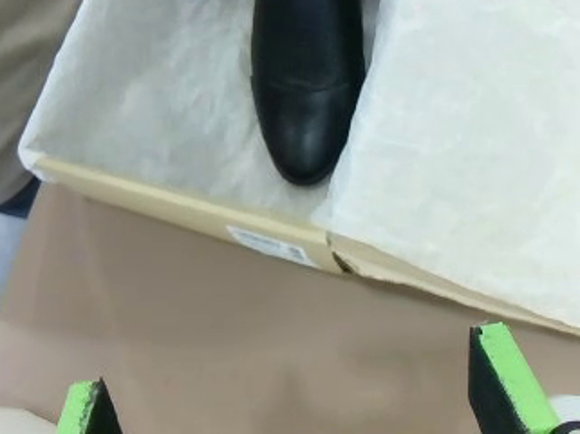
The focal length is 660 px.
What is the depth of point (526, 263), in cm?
36.8
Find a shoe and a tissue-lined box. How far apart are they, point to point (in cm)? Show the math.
Shoe: pixel (308, 67), depth ≈ 45.0 cm
Tissue-lined box: pixel (100, 116), depth ≈ 48.1 cm
Offset across the image ≈ 15.4 cm
Depth offset = 48.1 − 45.0 = 3.1 cm
Straight-line distance = √(offset across the image² + depth offset²) = √(15.4² + 3.1²) = 15.7 cm
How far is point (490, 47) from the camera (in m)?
0.385
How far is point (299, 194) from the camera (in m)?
0.482
